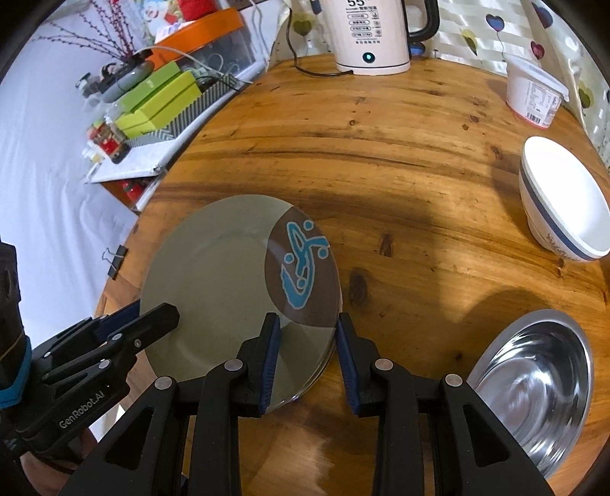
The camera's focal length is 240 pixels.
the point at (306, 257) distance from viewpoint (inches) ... 5
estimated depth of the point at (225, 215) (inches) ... 6
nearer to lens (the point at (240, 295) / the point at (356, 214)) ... point at (240, 295)
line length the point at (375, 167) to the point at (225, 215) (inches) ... 6
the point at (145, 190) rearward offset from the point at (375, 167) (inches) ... 23
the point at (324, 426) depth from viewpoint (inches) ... 5
